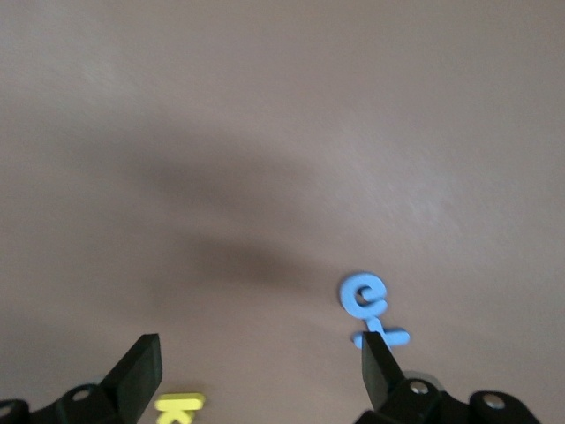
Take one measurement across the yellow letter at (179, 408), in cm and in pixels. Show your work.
Real size ≈ 3.6 cm
Endpoints: (155, 408), (201, 408)
Size in the image = 201 − 155 = 46 px
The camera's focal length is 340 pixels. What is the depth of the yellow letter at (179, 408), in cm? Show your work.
Depth = focal length × real size ÷ size in the image = 340 × 3.6 ÷ 46 = 26.6 cm
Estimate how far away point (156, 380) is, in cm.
14.3
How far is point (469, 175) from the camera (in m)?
0.238
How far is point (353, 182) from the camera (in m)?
0.241
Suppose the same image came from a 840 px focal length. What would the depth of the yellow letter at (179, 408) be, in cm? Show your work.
Depth = focal length × real size ÷ size in the image = 840 × 3.6 ÷ 46 = 65.7 cm
